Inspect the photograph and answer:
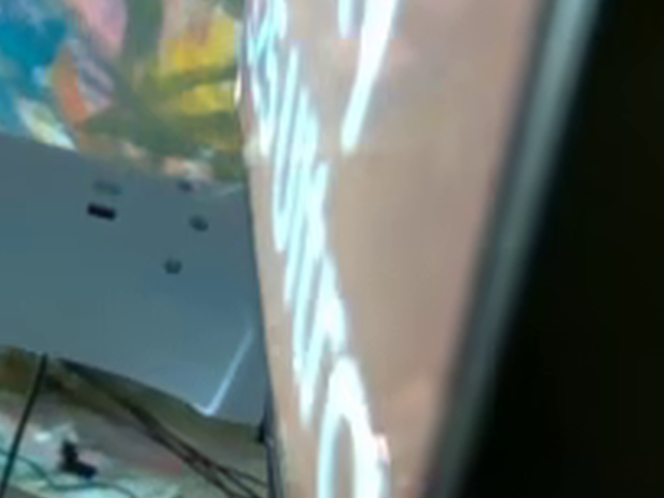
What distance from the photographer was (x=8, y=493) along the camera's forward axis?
1.598 meters

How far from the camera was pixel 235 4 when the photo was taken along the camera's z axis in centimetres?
111.1

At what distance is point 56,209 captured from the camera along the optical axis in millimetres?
304

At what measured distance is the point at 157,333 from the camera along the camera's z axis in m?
0.307

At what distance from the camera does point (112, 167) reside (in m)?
0.323

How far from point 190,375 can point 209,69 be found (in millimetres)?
935

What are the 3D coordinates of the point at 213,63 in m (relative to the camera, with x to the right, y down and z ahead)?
(-0.138, -0.214, 1.205)

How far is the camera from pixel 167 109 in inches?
51.34

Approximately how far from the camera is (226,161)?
4.494ft

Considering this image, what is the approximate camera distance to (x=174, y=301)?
0.305 m

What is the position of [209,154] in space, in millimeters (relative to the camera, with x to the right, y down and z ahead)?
(-160, -124, 1370)

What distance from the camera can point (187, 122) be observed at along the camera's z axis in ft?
4.317

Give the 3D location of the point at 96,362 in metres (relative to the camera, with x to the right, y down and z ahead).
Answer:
(-0.072, 0.034, 0.319)
